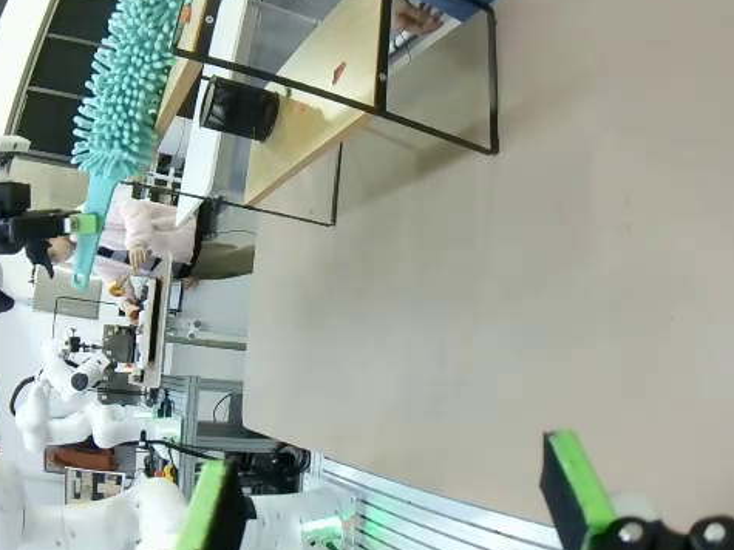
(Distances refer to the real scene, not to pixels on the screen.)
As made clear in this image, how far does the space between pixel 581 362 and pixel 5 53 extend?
20.868ft

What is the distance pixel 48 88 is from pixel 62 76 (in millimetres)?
207

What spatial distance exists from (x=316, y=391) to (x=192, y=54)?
61.7 cm

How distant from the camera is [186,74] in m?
0.47

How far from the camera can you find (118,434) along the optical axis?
7.151 ft

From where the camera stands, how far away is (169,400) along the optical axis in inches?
105.14

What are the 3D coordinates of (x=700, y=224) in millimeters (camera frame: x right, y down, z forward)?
(257, -40, 375)

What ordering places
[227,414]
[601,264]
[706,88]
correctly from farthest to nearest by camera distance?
[227,414]
[601,264]
[706,88]

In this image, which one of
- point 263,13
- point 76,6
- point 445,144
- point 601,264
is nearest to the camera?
point 601,264

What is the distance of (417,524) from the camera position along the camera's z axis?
2.775 ft

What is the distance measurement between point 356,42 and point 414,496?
69.4 cm

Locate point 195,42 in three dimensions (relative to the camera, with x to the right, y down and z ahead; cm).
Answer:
(-14.6, -19.8, 43.1)

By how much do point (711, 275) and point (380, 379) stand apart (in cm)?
47.3

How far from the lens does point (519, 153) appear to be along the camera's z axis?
569 millimetres

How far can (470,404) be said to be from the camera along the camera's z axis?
1.903 feet

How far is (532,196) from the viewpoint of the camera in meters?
0.55

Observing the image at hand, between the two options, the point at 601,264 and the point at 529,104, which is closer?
the point at 601,264

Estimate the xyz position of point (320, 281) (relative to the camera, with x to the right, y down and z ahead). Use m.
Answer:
(-0.080, 0.012, 0.958)

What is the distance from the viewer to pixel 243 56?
1.98 m

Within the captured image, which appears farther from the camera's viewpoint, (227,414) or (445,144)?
(227,414)

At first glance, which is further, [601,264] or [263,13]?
[263,13]

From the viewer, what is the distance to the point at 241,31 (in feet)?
6.47

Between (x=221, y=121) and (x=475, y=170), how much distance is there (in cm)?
38.9
